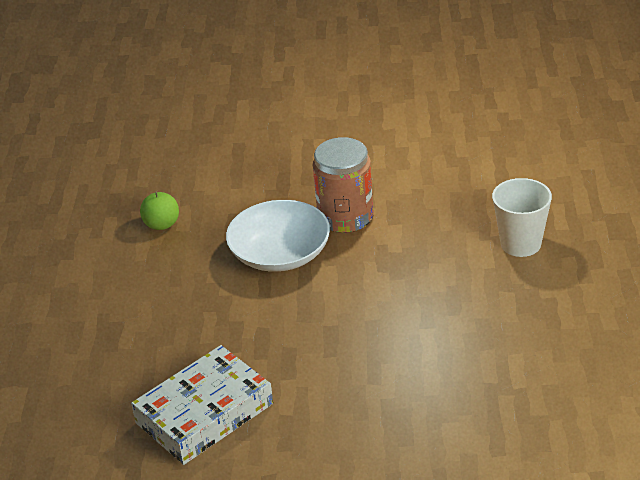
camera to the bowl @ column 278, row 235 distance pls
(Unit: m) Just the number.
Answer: 2.17
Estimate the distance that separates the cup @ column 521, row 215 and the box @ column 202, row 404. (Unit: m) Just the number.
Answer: 0.55
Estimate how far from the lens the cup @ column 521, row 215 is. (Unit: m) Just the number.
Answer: 2.03
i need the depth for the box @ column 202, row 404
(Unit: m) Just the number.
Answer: 1.84
